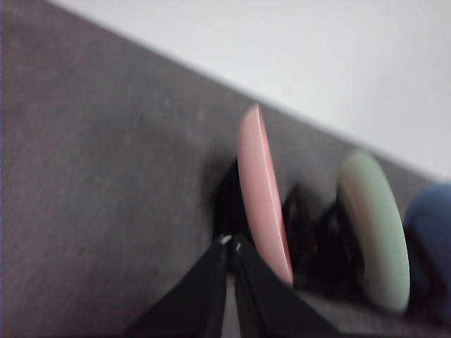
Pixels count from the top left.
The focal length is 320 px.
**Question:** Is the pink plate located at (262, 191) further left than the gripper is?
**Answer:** No.

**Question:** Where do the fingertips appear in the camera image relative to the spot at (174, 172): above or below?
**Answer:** Below.

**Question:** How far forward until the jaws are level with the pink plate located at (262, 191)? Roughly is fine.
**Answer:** 5 inches.

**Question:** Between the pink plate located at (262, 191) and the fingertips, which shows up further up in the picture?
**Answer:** The pink plate located at (262, 191).

